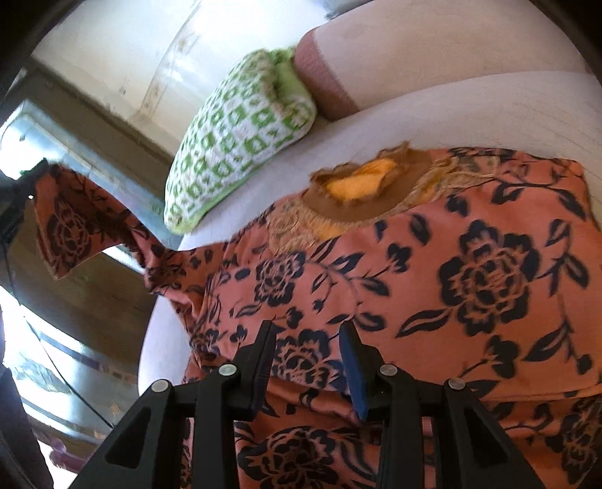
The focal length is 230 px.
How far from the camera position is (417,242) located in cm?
15.7

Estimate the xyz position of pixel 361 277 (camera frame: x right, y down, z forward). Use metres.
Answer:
(0.045, 0.010, 0.177)

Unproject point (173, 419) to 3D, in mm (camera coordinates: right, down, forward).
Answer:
(-42, 50, 54)

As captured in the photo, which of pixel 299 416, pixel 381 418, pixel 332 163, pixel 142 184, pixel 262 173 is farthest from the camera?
pixel 142 184

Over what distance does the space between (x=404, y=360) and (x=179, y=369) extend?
34.4cm

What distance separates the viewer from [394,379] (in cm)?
6.8

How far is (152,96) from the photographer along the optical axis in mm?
715

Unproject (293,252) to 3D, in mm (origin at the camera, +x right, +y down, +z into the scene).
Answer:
(-10, -13, 240)

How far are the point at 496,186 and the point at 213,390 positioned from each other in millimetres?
217

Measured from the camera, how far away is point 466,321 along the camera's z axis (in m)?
0.112

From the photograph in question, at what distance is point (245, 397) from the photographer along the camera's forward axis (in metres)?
0.067

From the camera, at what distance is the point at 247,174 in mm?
472

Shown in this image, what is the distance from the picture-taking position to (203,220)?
1.990 feet

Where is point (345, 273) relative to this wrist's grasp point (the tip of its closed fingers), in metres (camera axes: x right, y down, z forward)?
(0.033, -0.029, 0.060)

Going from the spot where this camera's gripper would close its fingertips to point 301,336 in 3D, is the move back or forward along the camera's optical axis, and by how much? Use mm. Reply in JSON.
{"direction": "forward", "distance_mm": 56}

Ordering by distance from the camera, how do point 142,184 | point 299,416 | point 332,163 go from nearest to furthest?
1. point 299,416
2. point 332,163
3. point 142,184

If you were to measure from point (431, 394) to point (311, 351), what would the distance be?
4.64 inches

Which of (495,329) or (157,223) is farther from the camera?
(157,223)

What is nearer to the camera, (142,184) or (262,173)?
(262,173)

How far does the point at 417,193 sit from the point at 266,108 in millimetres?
335

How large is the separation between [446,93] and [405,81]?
10.0cm

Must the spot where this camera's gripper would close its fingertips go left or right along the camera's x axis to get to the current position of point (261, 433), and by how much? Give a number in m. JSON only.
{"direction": "left", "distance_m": 0.031}

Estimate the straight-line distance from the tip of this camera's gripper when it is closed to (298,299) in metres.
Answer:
0.080

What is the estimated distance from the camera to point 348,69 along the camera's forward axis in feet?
1.096

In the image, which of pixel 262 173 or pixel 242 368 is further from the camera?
pixel 262 173

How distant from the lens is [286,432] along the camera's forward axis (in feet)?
0.380

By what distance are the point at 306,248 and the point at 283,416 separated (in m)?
0.167
